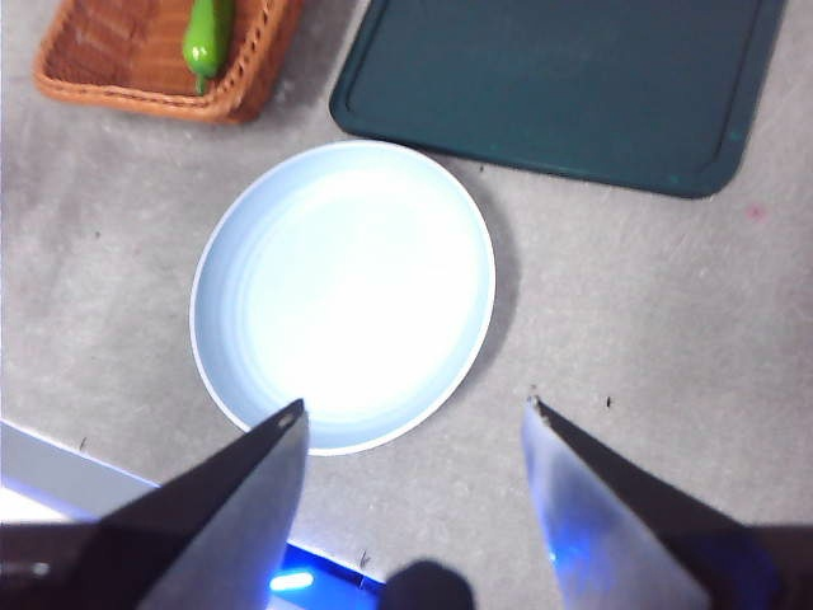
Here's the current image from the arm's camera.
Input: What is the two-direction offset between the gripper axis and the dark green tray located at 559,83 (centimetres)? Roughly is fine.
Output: 9 cm right and 7 cm up
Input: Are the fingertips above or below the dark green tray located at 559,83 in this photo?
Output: below
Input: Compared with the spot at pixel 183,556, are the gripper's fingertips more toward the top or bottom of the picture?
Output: top
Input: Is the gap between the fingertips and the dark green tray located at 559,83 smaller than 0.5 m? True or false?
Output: true
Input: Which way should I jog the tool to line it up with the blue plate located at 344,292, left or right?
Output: left
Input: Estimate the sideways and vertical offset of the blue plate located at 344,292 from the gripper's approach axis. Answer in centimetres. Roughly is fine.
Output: 5 cm left and 6 cm down
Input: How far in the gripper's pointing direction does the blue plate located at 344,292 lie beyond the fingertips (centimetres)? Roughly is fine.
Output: about 23 cm
